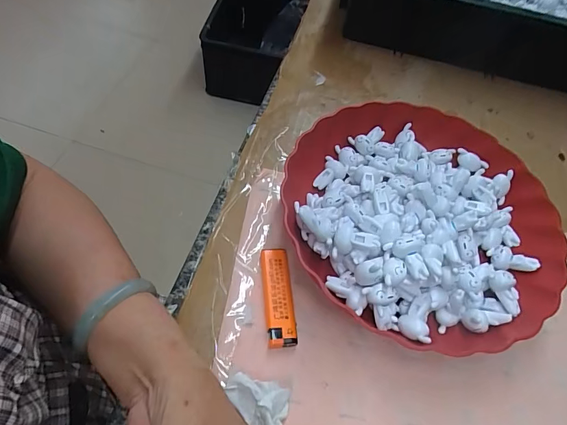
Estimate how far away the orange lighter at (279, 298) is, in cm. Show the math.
Edges: (272, 249), (283, 347)
Actual size ≈ 8.2 cm
Size in pixels = √((283 − 272)² + (347 − 249)²) = 99 px
Focal length ≈ 380 px
Distance from the camera = focal length × actual size ÷ size in pixels = 380 × 8.2 ÷ 99 = 31.5 cm
